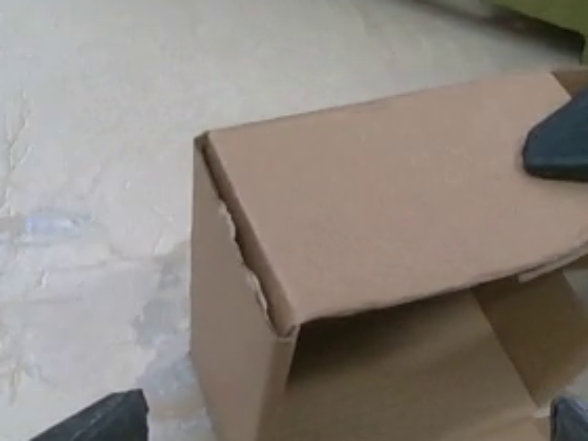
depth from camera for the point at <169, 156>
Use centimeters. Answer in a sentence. Measured from the camera, the point at <169, 156> is 33.1 centimeters away.
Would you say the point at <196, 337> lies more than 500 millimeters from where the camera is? No.
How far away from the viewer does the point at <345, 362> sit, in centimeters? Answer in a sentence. The distance between the lens and the point at <345, 362> is 27.5 centimeters.
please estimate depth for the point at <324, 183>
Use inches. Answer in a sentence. The point at <324, 183> sits 7.9 inches from the camera.
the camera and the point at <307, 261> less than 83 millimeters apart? No.
